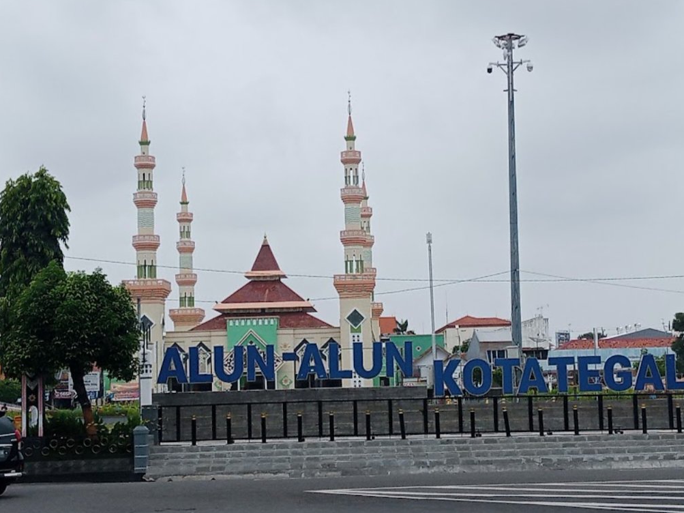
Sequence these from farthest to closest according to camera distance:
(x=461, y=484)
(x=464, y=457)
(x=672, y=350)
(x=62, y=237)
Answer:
(x=672, y=350)
(x=62, y=237)
(x=464, y=457)
(x=461, y=484)

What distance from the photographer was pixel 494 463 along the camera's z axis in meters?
26.0

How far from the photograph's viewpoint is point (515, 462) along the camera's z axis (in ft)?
85.7

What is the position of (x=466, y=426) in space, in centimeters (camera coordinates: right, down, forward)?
(385, 523, 3316)

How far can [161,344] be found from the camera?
2304 inches

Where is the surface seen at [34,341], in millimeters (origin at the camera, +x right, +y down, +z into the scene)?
(-7844, 2166, 27454)

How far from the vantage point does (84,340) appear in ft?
89.7

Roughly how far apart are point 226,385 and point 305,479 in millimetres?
35008

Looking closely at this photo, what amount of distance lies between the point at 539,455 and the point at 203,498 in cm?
1094

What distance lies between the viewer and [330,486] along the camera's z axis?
2150cm

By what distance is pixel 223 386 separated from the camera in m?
58.4

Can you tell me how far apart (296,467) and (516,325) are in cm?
1383

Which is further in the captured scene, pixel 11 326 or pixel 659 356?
pixel 659 356

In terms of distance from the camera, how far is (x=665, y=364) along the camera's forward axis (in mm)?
33212

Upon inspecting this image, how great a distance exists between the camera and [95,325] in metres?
27.5

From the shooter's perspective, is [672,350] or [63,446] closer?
[63,446]

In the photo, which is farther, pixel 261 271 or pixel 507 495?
pixel 261 271

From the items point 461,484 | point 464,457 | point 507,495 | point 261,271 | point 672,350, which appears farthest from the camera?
point 672,350

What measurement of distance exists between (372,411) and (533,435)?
8.25m

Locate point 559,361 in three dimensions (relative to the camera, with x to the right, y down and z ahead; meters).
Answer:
(6.96, 3.35, 34.38)

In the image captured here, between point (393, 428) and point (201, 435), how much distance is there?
6.61m

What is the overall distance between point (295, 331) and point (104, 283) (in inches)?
1190

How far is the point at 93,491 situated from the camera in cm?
2144
